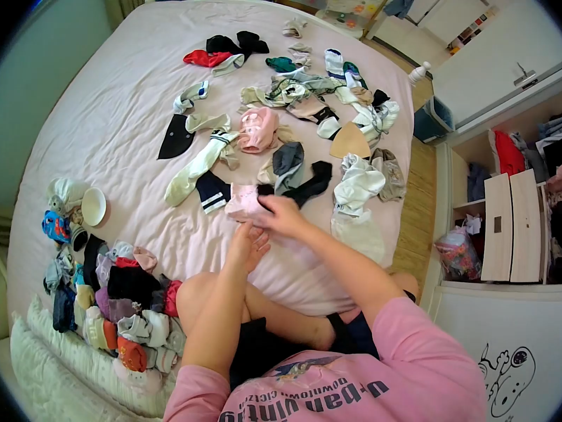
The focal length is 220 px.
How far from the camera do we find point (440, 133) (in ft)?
3.403

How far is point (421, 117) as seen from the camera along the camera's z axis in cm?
107.0

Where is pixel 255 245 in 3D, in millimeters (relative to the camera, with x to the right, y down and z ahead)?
(-60, 80, 491)

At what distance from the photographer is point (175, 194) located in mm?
494

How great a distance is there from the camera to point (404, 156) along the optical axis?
66.3 cm

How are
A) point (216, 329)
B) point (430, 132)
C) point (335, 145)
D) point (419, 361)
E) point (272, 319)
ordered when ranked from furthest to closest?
point (430, 132), point (335, 145), point (272, 319), point (216, 329), point (419, 361)

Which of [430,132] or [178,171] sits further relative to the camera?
[430,132]

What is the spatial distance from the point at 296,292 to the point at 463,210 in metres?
1.247

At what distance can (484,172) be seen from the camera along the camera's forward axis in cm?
103.7

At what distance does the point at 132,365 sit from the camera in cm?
28.7

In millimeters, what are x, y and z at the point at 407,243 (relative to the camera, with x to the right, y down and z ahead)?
(679, 173, 1008)

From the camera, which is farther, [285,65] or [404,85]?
[404,85]

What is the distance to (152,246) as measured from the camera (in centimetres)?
49.1

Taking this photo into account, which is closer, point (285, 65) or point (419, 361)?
point (419, 361)

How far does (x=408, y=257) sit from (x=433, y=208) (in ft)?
1.274

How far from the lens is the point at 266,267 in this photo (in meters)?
0.530

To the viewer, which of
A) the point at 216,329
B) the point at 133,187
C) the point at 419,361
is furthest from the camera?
the point at 133,187

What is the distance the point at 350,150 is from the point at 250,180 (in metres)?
0.304

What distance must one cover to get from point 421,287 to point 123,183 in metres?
1.420

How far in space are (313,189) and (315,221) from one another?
0.296 feet

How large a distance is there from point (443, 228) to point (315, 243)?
106.9 cm

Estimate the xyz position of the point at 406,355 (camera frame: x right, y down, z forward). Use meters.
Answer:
(0.150, 0.174, 0.183)

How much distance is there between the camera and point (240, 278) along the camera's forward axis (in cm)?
38.2
